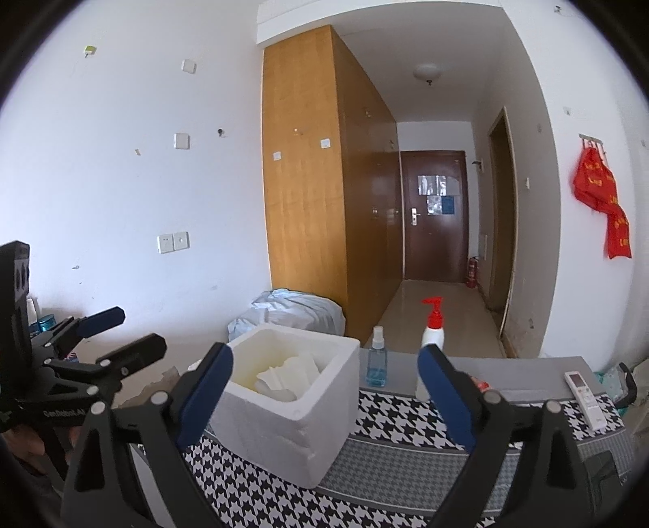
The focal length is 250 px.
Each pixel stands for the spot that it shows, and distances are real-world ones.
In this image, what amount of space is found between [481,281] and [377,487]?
337.1cm

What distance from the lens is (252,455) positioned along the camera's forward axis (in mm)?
268

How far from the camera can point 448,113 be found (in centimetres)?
267.1

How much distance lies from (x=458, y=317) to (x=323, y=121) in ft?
7.385

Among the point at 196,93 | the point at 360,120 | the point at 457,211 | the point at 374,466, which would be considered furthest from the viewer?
the point at 457,211

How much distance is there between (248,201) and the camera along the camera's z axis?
1.517 metres

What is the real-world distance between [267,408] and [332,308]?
4.316 feet

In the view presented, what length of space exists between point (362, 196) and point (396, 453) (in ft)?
5.547

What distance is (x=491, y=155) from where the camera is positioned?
202.4 cm

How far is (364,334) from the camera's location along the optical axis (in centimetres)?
197.7

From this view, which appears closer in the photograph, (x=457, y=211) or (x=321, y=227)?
(x=321, y=227)

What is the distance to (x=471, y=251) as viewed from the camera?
3.314 meters

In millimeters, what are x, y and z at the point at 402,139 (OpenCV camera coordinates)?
(1222, -2141, 3336)

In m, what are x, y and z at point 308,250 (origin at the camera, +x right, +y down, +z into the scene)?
(-0.110, -0.167, 1.617)

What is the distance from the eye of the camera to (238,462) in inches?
11.20

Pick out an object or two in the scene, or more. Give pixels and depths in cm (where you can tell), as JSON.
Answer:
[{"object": "white remote control", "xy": [586, 400]}, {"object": "small blue spray bottle", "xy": [376, 362], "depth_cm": 46.0}]

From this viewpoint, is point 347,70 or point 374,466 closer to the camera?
point 374,466

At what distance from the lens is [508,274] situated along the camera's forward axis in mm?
2202
